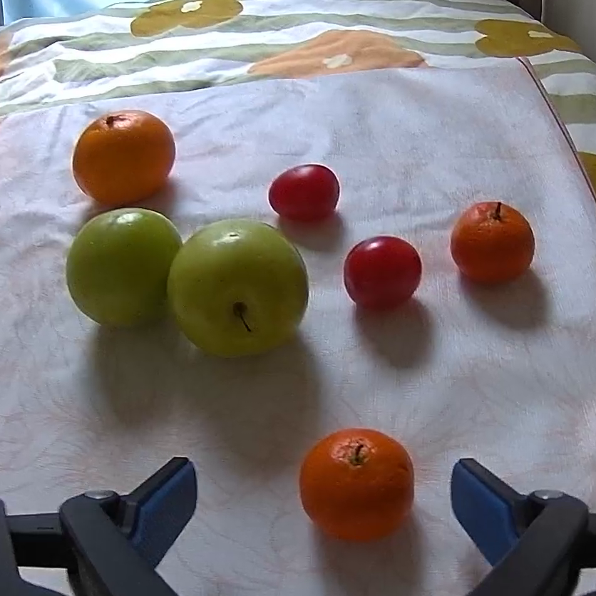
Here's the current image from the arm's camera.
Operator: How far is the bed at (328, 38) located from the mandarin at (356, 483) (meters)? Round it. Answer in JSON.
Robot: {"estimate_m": 0.91}
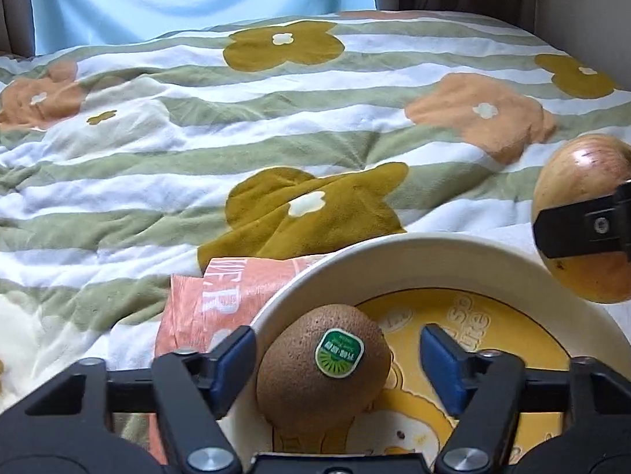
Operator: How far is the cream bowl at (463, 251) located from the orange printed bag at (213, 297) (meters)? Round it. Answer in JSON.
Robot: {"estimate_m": 0.14}
